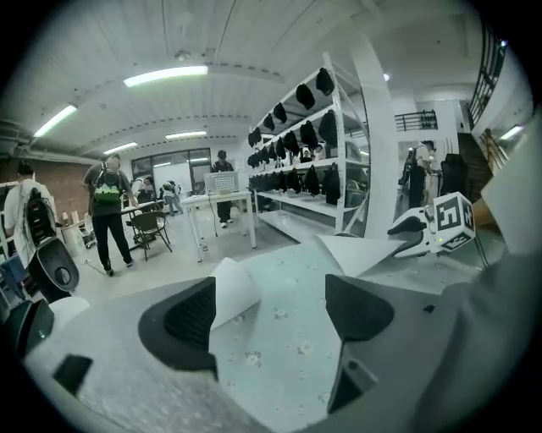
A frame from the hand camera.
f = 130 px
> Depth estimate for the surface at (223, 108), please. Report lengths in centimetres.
Looks like 263.4 cm.
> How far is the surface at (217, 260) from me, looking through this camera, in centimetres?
Depth: 145.2 cm.
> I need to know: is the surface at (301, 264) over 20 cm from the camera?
yes
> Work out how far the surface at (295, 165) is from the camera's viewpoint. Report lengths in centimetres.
It's about 130.0 cm away.
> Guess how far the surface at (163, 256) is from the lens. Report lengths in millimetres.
Roughly 1513 mm from the viewpoint.
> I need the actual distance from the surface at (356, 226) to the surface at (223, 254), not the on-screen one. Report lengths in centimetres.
Approximately 173.4 cm.
